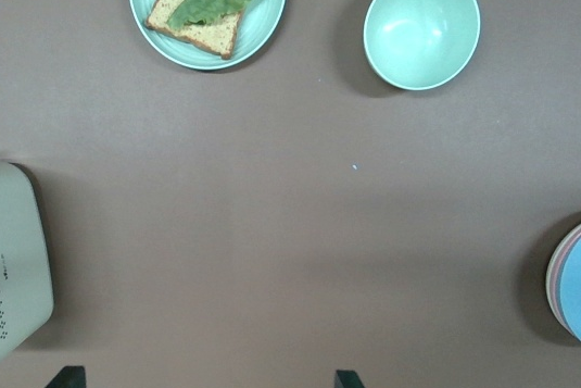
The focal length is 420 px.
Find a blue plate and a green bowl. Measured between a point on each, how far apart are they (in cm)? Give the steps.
Blue plate: at (263, 12), depth ≈ 53.8 cm
Green bowl: at (422, 17), depth ≈ 52.9 cm
Difference across the image ≈ 20.2 cm
Depth difference = 53.8 - 52.9 = 0.9 cm
Total distance = √(difference across the image² + depth difference²) = √(20.2² + 0.9²) = 20.2 cm
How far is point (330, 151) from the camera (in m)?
0.579
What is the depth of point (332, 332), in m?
0.630
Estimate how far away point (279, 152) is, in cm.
58.3
